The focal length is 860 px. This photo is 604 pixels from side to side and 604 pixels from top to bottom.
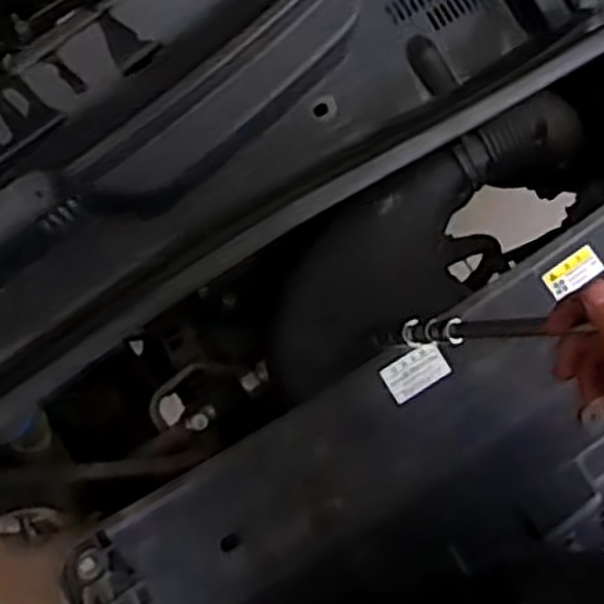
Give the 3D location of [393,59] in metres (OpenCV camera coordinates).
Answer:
(0.083, -0.218, 0.756)

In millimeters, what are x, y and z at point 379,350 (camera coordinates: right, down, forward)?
(64, 39, 698)

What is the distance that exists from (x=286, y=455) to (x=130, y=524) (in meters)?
0.127

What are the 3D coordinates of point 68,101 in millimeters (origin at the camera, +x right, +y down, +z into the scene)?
(-162, -142, 619)

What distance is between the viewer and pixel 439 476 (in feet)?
2.304

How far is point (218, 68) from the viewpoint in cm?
64.8

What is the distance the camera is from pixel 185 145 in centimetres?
65.4

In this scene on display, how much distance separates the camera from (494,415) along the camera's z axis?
2.317 ft

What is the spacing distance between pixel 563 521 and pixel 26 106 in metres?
0.522

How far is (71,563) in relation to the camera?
70.6 centimetres

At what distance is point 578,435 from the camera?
70.3cm

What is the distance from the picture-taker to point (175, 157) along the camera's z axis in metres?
0.653

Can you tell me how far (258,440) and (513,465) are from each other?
0.688ft

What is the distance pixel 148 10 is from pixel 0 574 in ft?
1.418

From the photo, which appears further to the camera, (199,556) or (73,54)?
(199,556)

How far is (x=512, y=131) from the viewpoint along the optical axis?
2.559 ft

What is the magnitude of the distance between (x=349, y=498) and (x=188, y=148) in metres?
0.298

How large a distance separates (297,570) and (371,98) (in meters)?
0.398

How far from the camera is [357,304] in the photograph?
27.90 inches
